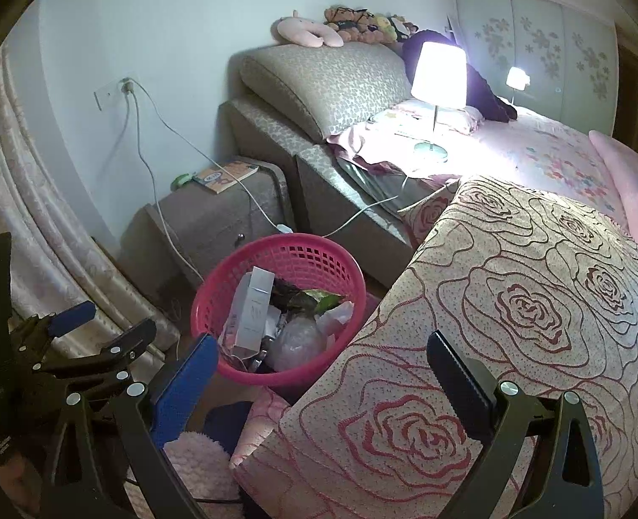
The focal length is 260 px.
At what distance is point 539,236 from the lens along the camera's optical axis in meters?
0.207

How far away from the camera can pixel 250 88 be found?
880 millimetres

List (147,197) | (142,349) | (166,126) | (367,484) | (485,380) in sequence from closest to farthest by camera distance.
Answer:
(485,380) → (367,484) → (142,349) → (166,126) → (147,197)

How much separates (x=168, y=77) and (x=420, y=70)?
34.27 inches

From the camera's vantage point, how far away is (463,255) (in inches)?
8.02

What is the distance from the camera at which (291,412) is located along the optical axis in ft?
0.460

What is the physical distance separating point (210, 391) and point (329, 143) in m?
0.937

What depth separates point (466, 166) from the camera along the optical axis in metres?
0.641

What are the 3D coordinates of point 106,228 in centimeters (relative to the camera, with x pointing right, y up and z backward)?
(-76.8, 11.6, -70.2)

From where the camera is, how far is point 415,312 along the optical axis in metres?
0.173

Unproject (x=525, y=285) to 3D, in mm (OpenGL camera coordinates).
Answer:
(177, -22, -171)

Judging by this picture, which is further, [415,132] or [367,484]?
[415,132]

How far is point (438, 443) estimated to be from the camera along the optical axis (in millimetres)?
110

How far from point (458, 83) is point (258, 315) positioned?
2.378 ft

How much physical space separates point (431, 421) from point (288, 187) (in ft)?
2.926

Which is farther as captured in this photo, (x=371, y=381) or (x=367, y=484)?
(x=371, y=381)

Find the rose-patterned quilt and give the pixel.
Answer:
(515, 324)

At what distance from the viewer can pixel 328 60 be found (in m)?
0.851
